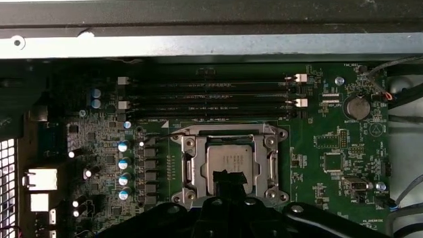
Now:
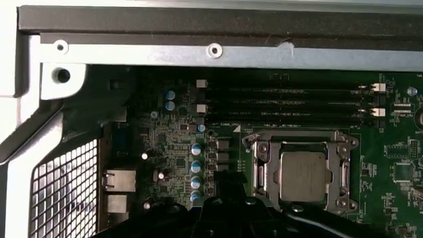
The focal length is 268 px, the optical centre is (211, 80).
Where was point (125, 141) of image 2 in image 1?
[54, 140]
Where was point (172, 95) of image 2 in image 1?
[98, 93]
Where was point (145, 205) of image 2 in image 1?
[74, 203]
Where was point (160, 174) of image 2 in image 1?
[87, 171]
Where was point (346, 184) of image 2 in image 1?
[274, 176]
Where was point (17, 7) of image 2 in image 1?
out of view
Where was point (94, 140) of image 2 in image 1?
[10, 140]
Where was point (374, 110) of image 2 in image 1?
[296, 101]
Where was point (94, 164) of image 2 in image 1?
[11, 164]
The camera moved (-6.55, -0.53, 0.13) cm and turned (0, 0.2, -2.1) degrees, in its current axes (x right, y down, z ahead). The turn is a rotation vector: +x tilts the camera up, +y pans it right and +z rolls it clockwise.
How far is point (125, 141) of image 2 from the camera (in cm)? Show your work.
In image 1: (54, 140)
Lens distortion: small
Without the rotation = (54, 140) rotated by (0, -0.2, 2.1) degrees = (51, 134)
Disparity in x = 51 − 125 = -74 px
Pixels from centre = 51 − 211 = -160 px
Depth = (focal length × move right − pixels from centre × move ahead) ÷ disparity = (268 × (-6.55) − (-160) × 0.13) ÷ (-74) = (-1755.4 − (-20.8)) ÷ (-74) = -1734.6 ÷ (-74) = 23.4 cm
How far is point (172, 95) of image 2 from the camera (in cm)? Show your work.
In image 1: (98, 93)
Lens distortion: small
Without the rotation = (98, 93) rotated by (0, -0.2, 2.1) degrees = (96, 89)
Disparity in x = 96 − 172 = -76 px
Pixels from centre = 96 − 211 = -115 px
Depth = (focal length × move right − pixels from centre × move ahead) ÷ disparity = (268 × (-6.55) − (-115) × 0.13) ÷ (-76) = (-1755.4 − (-14.95)) ÷ (-76) = -1740.45 ÷ (-76) = 22.9 cm
